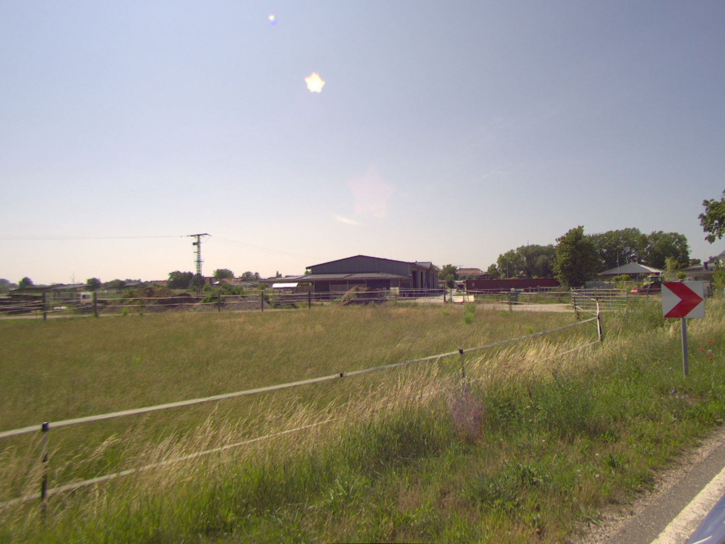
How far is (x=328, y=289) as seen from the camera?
7535 cm

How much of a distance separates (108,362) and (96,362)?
247 centimetres

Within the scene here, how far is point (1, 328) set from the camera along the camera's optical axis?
1276 inches

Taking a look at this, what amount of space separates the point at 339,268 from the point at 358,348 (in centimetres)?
5873

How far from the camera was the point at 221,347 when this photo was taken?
17.2 m

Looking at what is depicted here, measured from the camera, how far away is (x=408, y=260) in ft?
234

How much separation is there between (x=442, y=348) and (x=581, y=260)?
45648 millimetres

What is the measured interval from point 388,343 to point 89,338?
15.8 metres

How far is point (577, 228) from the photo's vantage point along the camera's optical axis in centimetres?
5351

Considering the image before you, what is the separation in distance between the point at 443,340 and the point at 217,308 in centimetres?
2763

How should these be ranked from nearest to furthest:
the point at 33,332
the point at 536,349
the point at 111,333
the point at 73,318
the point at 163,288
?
the point at 536,349 < the point at 111,333 < the point at 33,332 < the point at 73,318 < the point at 163,288

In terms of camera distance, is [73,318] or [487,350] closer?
[487,350]

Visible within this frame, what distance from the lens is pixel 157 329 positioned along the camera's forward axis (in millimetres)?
25386

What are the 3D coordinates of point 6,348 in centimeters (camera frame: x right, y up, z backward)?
(-1537, -318, -2022)

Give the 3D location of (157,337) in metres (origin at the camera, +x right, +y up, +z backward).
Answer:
(-10.17, -3.11, -22.86)

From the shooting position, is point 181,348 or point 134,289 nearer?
point 181,348

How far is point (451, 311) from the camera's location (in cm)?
2853

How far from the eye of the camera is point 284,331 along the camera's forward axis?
74.2 feet

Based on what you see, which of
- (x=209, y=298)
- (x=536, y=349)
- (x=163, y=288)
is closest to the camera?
(x=536, y=349)

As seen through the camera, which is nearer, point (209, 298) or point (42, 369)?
point (42, 369)

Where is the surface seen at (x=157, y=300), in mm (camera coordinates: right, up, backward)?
(-21247, -2835, -47663)

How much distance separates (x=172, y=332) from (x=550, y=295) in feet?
134

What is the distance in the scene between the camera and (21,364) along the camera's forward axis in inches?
634
